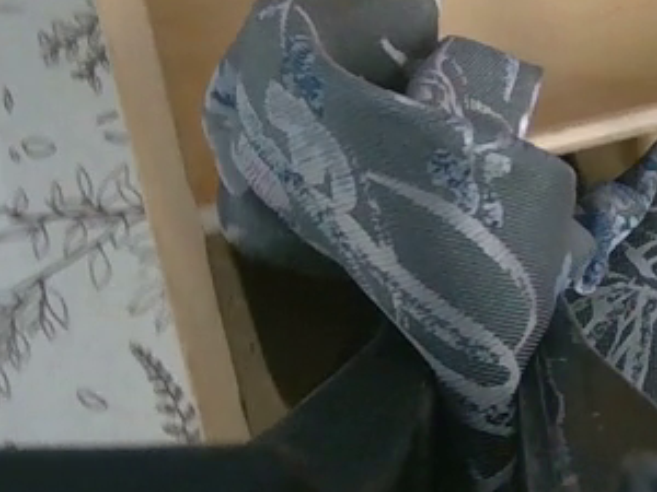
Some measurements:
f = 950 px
What's the camera's distance to the spot at pixel (522, 429) (millimeters)? Digits only. -> 84
Who's closer to the camera, the spot at pixel (248, 86) or the spot at pixel (506, 42)? -> spot at pixel (248, 86)
Say the depth of the spot at pixel (520, 235). I need it in millimeters. Digits only. -> 92
Given the spot at pixel (452, 348) and the spot at pixel (585, 149), return the one closer to the camera. -> spot at pixel (452, 348)
